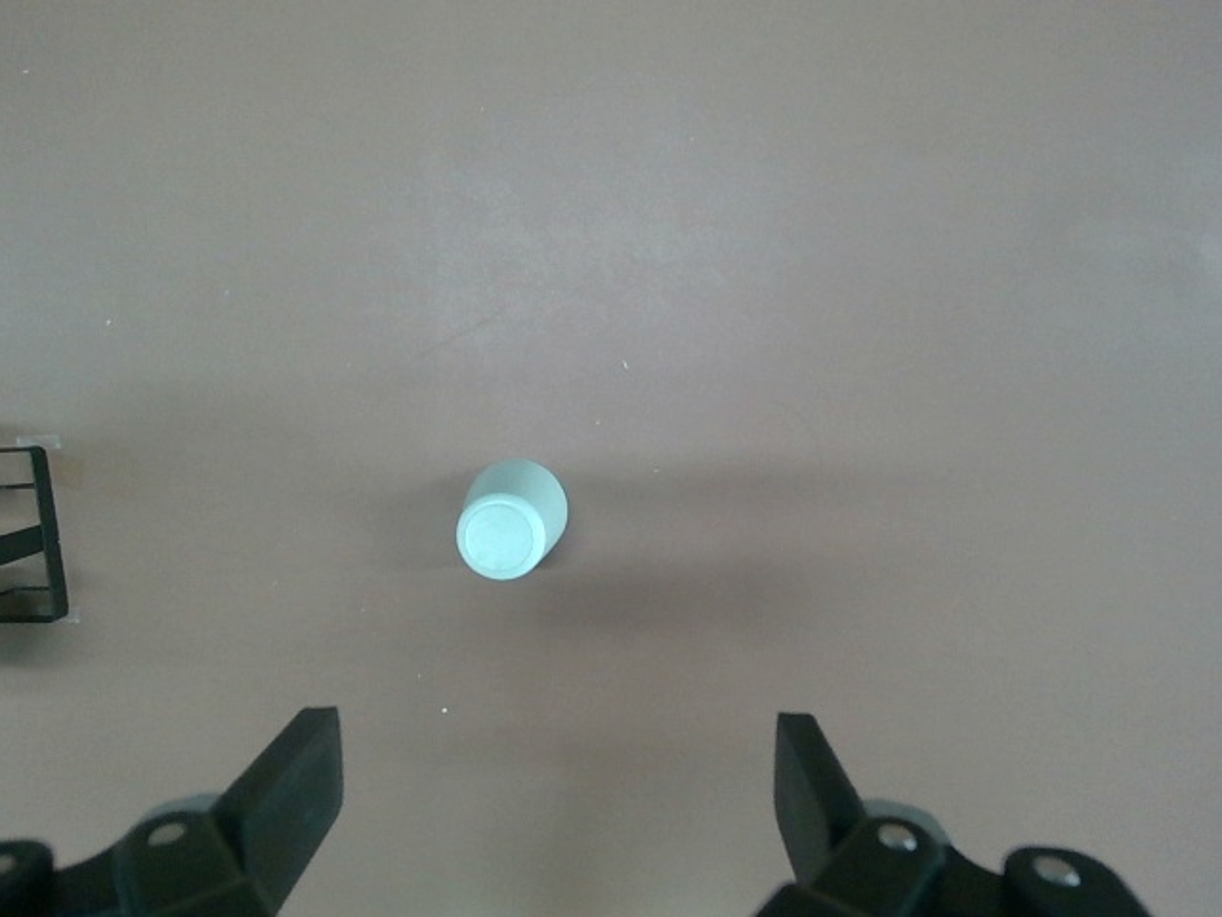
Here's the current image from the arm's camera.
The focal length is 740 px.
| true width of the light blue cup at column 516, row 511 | 2.5 inches |
